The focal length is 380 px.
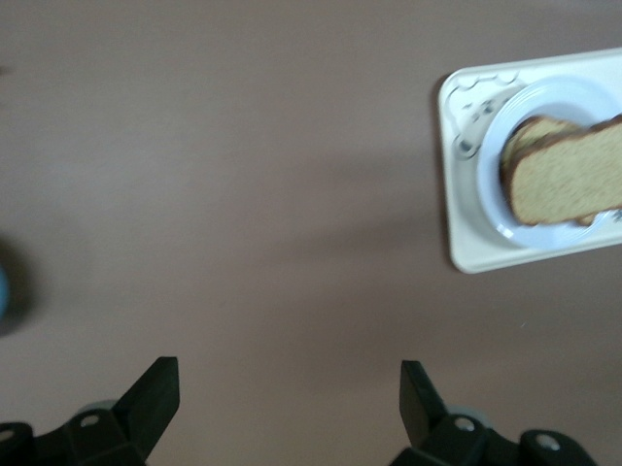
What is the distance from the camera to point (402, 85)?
18.58 inches

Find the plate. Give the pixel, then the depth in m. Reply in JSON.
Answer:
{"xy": [496, 146], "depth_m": 0.470}

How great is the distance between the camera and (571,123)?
480mm

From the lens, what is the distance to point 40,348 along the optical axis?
0.464m

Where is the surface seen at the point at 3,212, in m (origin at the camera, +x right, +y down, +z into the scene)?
(-0.359, -0.029, 0.432)

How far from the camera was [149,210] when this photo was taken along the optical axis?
0.454m

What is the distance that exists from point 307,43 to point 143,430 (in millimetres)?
442

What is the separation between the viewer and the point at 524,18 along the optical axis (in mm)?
479

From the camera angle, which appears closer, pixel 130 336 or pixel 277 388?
pixel 130 336

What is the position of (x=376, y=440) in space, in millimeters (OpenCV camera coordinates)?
(93, 301, 554)

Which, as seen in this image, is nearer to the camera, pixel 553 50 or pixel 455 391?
pixel 553 50

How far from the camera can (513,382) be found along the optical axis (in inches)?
22.47

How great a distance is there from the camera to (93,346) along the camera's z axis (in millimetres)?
473

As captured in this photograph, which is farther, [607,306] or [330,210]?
[607,306]

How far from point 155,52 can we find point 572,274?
0.635m

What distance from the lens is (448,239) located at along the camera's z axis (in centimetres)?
51.8

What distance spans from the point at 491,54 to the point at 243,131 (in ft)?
1.093

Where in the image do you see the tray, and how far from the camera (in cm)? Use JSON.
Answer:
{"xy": [466, 248], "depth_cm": 52.1}

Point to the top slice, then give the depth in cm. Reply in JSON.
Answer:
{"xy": [569, 179], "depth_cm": 45.4}

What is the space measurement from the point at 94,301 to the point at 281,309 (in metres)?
0.232
